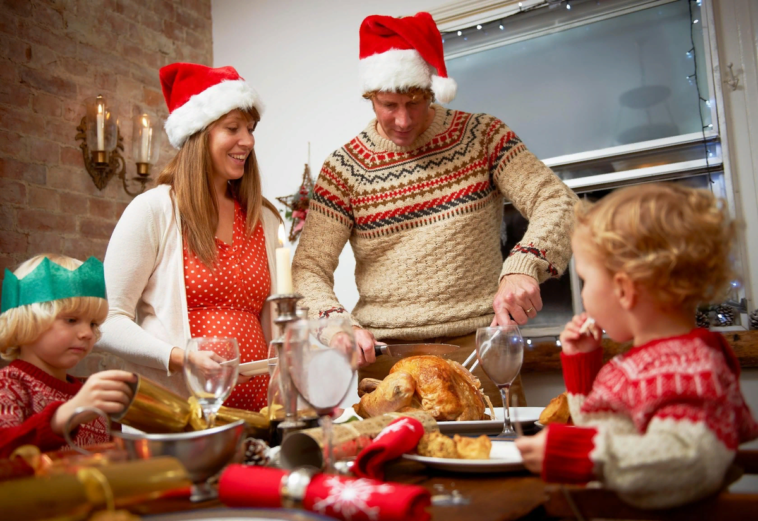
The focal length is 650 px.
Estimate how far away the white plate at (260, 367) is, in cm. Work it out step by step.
Edge pixels: (238, 370), (276, 364)
Real span: about 7.7 cm
Span in pixels = sqrt((276 - 238)^2 + (370 - 364)^2) = 38 px
Depth = focal length * real span / span in pixels = 650 * 7.7 / 38 = 131.7 cm
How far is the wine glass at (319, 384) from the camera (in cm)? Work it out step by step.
Edge pixels: (321, 319), (318, 467)
Real span: about 19.6 cm
Span in pixels = sqrt((321 - 318)^2 + (467 - 319)^2) = 148 px
Depth = focal length * real span / span in pixels = 650 * 19.6 / 148 = 86.1 cm
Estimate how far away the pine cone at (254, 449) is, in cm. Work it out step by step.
Edge pixels: (253, 437), (253, 465)
Real span: about 4.1 cm
Span in pixels = 465 - 437 = 28 px
Depth = focal length * real span / span in pixels = 650 * 4.1 / 28 = 95.2 cm
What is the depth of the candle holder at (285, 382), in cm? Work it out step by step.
Edge pixels: (276, 293), (279, 442)
Real span: about 23.5 cm
Span in pixels = sqrt((279 - 276)^2 + (442 - 293)^2) = 149 px
Depth = focal length * real span / span in pixels = 650 * 23.5 / 149 = 102.5 cm
